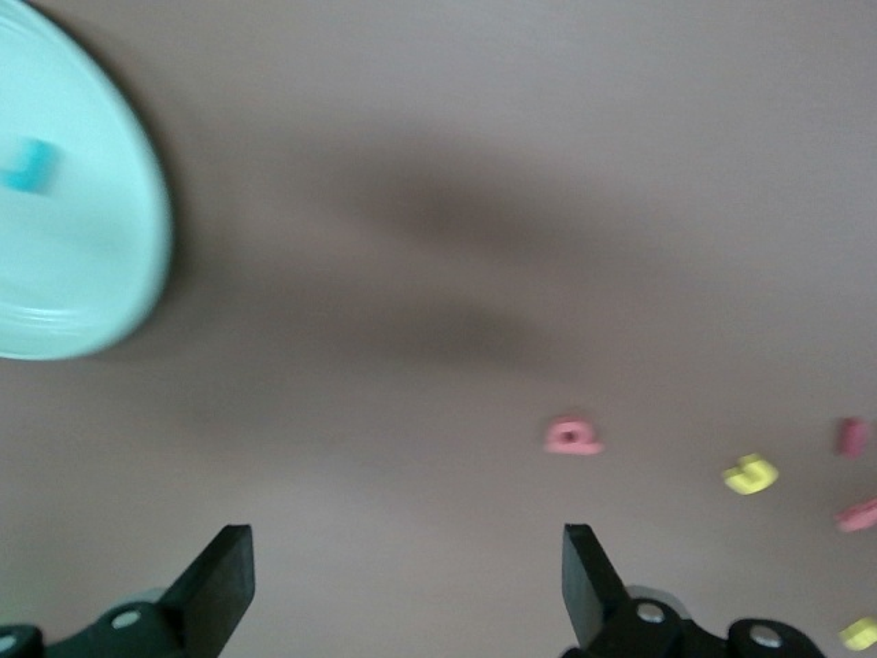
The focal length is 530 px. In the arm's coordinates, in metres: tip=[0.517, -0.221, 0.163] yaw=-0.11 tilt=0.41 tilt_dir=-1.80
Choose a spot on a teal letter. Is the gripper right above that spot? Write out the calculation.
Teal letter: at (37, 166)
Going straight down, the gripper lands at: (437, 303)
Offset right in the image ≈ -0.209 m
Offset up in the image ≈ 0.084 m
Image right, in the arm's axes = (cos(yaw), sin(yaw)) = (cos(-0.11), sin(-0.11)) = (0.994, -0.110)
Image up, in the arm's axes = (-sin(yaw), cos(yaw)) = (0.110, 0.994)
Move = offset right × image right + offset up × image up = -0.209 × (0.994, -0.110) + 0.084 × (0.110, 0.994) = (-0.199, 0.106) m
Goal = tip + move = (0.517, -0.221) + (-0.199, 0.106) = (0.318, -0.115) m
Distance to move = √((-0.199)² + 0.106²) = 0.225 m
Lined up (within 0.02 m)? 0.225 ≥ 0.02, so no
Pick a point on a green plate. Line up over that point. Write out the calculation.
Green plate: at (82, 262)
Going straight down, the gripper lands at: (437, 303)
Offset right in the image ≈ -0.203 m
Offset up in the image ≈ 0.030 m
Image right, in the arm's axes = (cos(yaw), sin(yaw)) = (cos(-0.11), sin(-0.11)) = (0.994, -0.110)
Image up, in the arm's axes = (-sin(yaw), cos(yaw)) = (0.110, 0.994)
Move = offset right × image right + offset up × image up = -0.203 × (0.994, -0.110) + 0.030 × (0.110, 0.994) = (-0.198, 0.052) m
Goal = tip + move = (0.517, -0.221) + (-0.198, 0.052) = (0.319, -0.169) m
Distance to move = √((-0.198)² + 0.052²) = 0.205 m
Lined up to begin with (within 0.02 m)? 0.205 ≥ 0.02, so no
